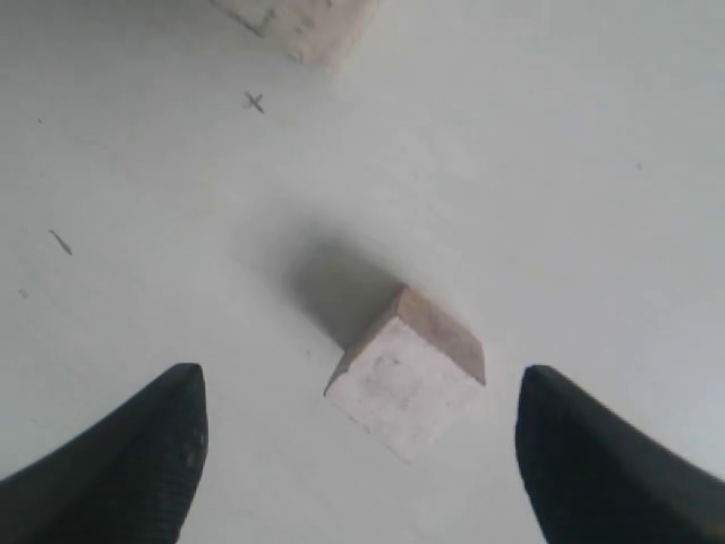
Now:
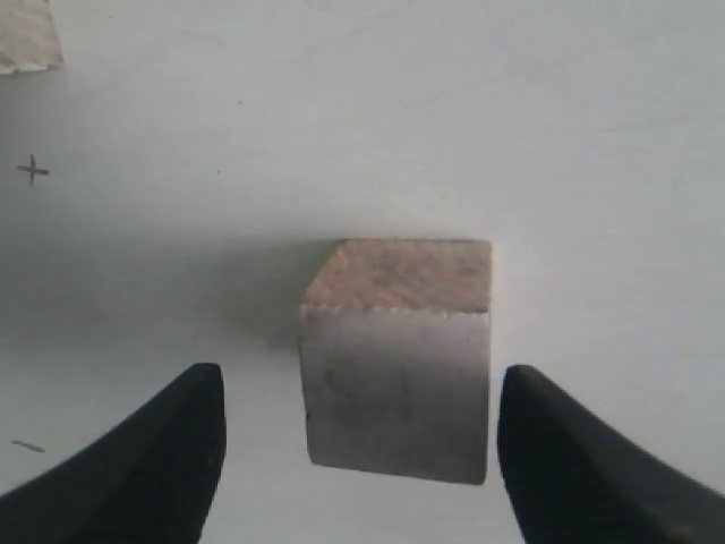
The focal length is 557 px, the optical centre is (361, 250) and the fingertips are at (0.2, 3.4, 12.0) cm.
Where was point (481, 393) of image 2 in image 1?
[450, 421]
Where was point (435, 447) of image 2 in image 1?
[403, 431]
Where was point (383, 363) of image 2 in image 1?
[413, 374]
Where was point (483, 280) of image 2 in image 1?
[481, 366]
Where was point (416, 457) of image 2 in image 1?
[388, 429]
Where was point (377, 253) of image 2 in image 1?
[427, 309]
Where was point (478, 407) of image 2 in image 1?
[444, 426]
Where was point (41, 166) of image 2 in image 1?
[261, 105]
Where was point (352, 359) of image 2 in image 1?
[398, 362]
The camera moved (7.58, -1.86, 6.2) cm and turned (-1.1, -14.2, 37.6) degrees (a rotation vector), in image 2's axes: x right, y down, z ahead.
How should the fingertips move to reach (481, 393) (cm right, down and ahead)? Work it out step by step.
Same point in image 1: (450, 421)
Lens distortion: small
Without the rotation = (450, 421) rotated by (1.1, 14.2, -37.6) degrees = (684, 282)
Parallax in x = 684 - 481 = 203 px
Pixels from centre = 684 - 361 = 323 px
Depth = (focal length * move right - pixels from centre * move ahead) / parallax = (557 * 7.58 - 323 * 6.2) / 203 = (4222.06 - 2002.6) / 203 = 2219.46 / 203 = 10.9 cm
Right of the camera = (x - centre x) * depth / focal length = (481 - 361) * 10.9 / 557 = 2.3 cm
Down from the camera = (y - centre y) * depth / focal length = (393 - 250) * 10.9 / 557 = 2.8 cm
From the fingertips = (right, down, depth) - fingertips = (2.3, 2.8, 10.9) - (0.2, 3.4, 12.0) = (2.1, -0.6, -1.1) cm
Between the fingers? maybe
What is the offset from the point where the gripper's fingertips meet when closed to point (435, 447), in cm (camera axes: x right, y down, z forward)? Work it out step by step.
Same point in image 1: (403, 431)
Lens distortion: small
Without the rotation = (403, 431) rotated by (1.1, 14.2, -37.6) degrees = (645, 320)
Parallax in x = 645 - 435 = 210 px
Pixels from centre = 645 - 361 = 284 px
Depth = (focal length * move right - pixels from centre * move ahead) / parallax = (557 * 7.58 - 284 * 6.2) / 210 = (4222.06 - 1760.8) / 210 = 2461.26 / 210 = 11.7 cm
Right of the camera = (x - centre x) * depth / focal length = (435 - 361) * 11.7 / 557 = 1.6 cm
Down from the camera = (y - centre y) * depth / focal length = (447 - 250) * 11.7 / 557 = 4.1 cm
From the fingertips = (right, down, depth) - fingertips = (1.6, 4.1, 11.7) - (0.2, 3.4, 12.0) = (1.4, 0.7, -0.3) cm
Between the fingers? yes
